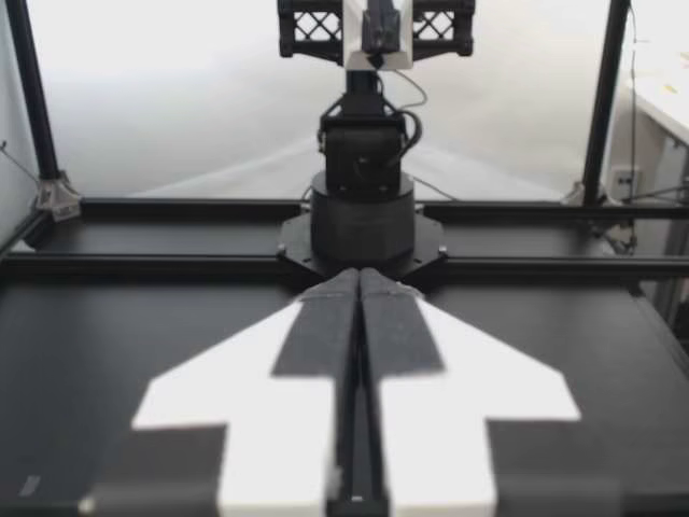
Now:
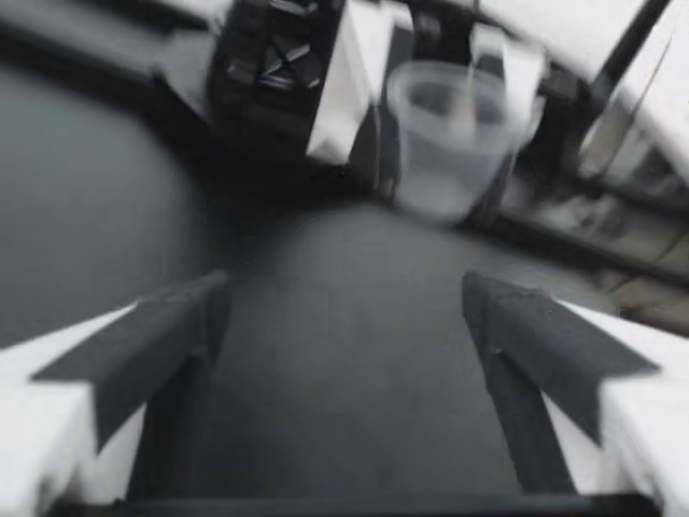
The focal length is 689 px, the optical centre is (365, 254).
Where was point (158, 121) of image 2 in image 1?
[288, 282]
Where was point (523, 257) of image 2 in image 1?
[571, 291]
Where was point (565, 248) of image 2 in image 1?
[604, 273]
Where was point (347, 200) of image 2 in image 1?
[429, 293]
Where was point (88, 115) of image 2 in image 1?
[245, 295]
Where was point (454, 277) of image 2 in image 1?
[519, 322]
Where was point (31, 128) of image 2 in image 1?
[215, 315]
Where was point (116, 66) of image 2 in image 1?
[251, 256]
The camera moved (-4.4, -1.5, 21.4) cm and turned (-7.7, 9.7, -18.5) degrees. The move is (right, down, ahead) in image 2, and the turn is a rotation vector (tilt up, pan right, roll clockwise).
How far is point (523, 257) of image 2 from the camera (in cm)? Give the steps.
Match in image 1: (571, 291)
Lens distortion: small
With the camera's turn undone = (571, 291) rotated by (7.7, -9.7, 18.5) degrees = (443, 243)
Disparity in x = 443 - 523 = -80 px
Pixels from centre = 443 - 365 = 78 px
Depth = (focal length * move right - pixels from centre * move ahead) / disparity = (689 * (-4.4) - 78 * 21.4) / (-80) = (-3031.6 - 1669.2) / (-80) = -4700.8 / (-80) = 58.8 cm
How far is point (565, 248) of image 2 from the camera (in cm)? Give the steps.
Match in image 1: (604, 273)
Lens distortion: small
With the camera's turn undone = (604, 273) rotated by (7.7, -9.7, 18.5) degrees = (478, 236)
Disparity in x = 478 - 565 = -87 px
Pixels from centre = 478 - 365 = 113 px
Depth = (focal length * move right - pixels from centre * move ahead) / disparity = (689 * (-4.4) - 113 * 21.4) / (-87) = (-3031.6 - 2418.2) / (-87) = -5449.8 / (-87) = 62.6 cm
